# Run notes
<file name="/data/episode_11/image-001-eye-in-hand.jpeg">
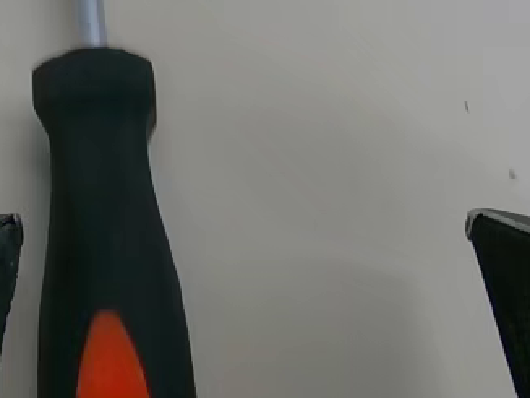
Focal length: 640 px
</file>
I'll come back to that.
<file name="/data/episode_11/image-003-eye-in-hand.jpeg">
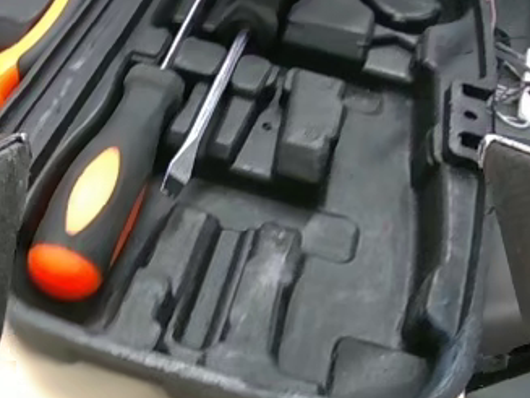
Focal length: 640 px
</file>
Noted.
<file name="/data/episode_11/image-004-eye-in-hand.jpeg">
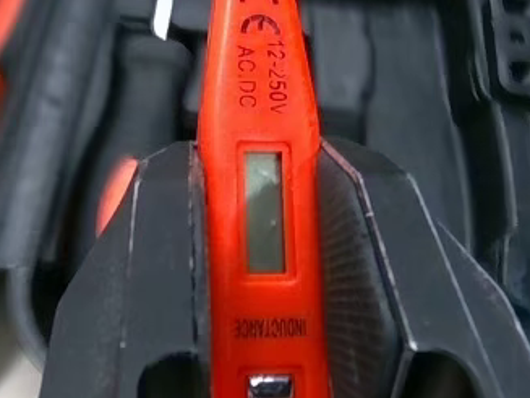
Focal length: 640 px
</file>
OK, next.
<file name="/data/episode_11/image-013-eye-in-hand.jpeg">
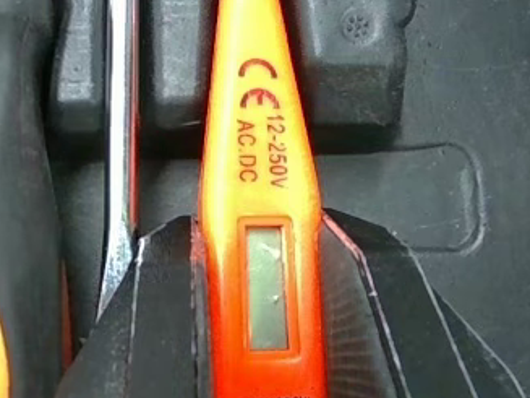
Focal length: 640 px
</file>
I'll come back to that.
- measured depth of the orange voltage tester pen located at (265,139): 9.6 centimeters
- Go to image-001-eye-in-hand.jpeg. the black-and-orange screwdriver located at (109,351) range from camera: 9.6 centimeters
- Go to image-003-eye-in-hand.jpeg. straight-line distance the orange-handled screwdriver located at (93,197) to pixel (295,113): 8.2 centimeters
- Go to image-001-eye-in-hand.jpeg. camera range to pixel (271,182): 12.5 centimeters
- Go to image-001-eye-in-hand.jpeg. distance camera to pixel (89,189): 10.8 centimeters
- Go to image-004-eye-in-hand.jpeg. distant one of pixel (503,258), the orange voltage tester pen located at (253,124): Pixel (503,258)
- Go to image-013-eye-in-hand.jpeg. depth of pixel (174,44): 10.3 centimeters
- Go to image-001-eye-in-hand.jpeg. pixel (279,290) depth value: 11.8 centimeters
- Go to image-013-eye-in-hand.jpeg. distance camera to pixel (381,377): 6.6 centimeters
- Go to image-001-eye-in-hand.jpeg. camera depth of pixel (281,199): 12.4 centimeters
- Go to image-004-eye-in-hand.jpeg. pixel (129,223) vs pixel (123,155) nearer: Pixel (129,223)
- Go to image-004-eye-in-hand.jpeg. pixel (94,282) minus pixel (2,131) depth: -11.3 centimeters
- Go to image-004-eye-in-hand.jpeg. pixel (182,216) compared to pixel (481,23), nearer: Pixel (182,216)
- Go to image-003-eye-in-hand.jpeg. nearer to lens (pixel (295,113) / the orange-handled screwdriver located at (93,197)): The orange-handled screwdriver located at (93,197)
